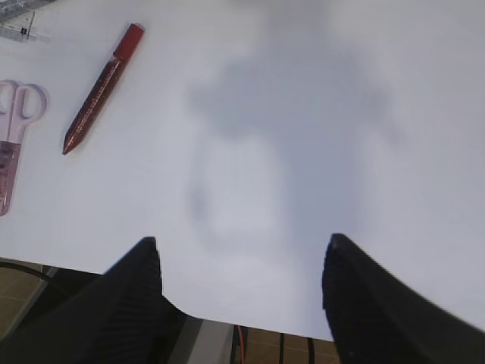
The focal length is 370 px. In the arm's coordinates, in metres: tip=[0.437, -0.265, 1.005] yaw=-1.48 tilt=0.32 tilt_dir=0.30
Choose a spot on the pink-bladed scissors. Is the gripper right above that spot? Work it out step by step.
Pink-bladed scissors: at (14, 120)
Where the gripper would land: (252, 169)
Gap right in the image ~ -0.216 m
Gap up in the image ~ 0.044 m
Image right, in the arm's axes = (cos(yaw), sin(yaw)) = (cos(-1.48), sin(-1.48)) = (0.091, -0.996)
Image up, in the arm's axes = (-sin(yaw), cos(yaw)) = (0.996, 0.091)
Move = gap right * image right + gap up * image up = -0.216 * (0.091, -0.996) + 0.044 * (0.996, 0.091) = (0.024, 0.219) m
New position = tip + move = (0.437, -0.265) + (0.024, 0.219) = (0.461, -0.046) m
Length of the move = sqrt(0.024**2 + 0.219**2) = 0.220 m
Lined up (within 0.02 m)? 0.220 >= 0.02, so no
